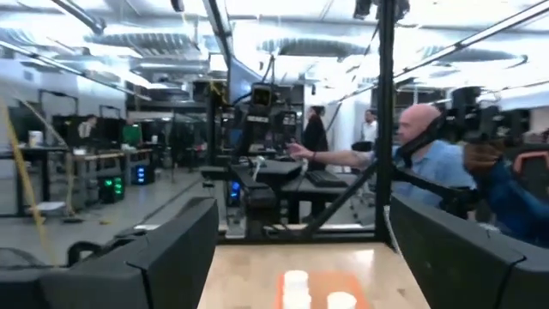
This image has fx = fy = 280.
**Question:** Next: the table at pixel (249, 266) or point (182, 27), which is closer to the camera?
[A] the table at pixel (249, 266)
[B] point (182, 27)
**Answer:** A

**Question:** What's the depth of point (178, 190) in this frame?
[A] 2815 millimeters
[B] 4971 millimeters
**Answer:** B

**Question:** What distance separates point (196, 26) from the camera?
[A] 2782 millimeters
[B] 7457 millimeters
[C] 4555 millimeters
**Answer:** C

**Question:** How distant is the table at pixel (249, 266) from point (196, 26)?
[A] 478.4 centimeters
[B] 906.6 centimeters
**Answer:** A

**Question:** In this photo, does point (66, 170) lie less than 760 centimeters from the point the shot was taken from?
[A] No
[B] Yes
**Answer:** B

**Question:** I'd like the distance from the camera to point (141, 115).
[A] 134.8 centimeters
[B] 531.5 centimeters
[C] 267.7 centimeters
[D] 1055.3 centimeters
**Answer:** B

